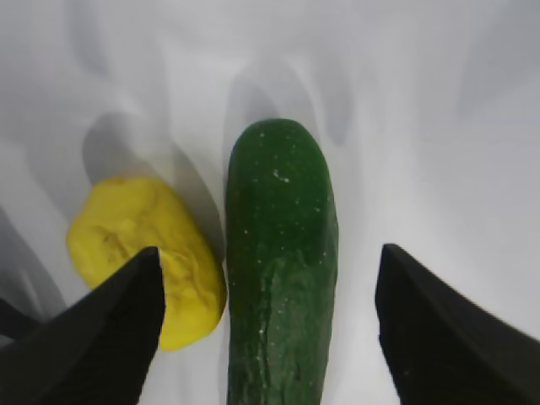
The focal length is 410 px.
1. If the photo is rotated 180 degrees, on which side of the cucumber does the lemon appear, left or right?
right
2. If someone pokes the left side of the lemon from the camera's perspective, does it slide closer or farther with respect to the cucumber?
closer
